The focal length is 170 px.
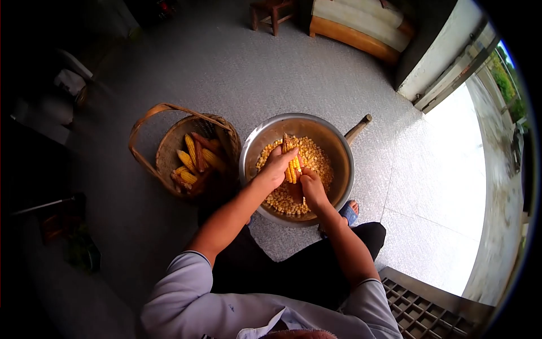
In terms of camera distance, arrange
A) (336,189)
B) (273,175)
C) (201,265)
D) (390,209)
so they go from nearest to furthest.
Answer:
(201,265), (273,175), (336,189), (390,209)

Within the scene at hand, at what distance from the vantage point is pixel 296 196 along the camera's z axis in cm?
47.9

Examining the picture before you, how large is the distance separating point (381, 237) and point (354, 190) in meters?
0.531

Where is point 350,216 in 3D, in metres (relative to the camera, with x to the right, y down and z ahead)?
(0.414, 0.231, 0.806)

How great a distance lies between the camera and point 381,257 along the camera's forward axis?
2.606ft

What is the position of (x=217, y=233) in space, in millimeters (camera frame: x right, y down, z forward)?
(-115, 139, 356)

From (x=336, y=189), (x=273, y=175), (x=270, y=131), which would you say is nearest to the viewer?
(x=273, y=175)

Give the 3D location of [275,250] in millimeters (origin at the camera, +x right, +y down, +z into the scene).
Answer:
(29, 421, 852)

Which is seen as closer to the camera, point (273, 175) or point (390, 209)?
point (273, 175)

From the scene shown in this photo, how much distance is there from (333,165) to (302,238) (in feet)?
1.547

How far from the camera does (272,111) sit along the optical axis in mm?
1020

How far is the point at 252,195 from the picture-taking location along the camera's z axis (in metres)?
0.400

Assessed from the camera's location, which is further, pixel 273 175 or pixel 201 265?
pixel 273 175

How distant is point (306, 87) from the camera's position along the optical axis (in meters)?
1.055

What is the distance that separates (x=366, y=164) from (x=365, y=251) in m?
0.708

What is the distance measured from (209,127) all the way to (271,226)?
615mm

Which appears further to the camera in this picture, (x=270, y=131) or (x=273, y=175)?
(x=270, y=131)

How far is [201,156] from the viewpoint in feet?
2.488

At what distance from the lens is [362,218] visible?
2.830ft

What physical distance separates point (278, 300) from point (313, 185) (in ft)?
1.005

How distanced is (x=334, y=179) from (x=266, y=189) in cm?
27.1

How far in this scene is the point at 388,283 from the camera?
632 millimetres

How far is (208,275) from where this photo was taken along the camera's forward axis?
0.289 meters
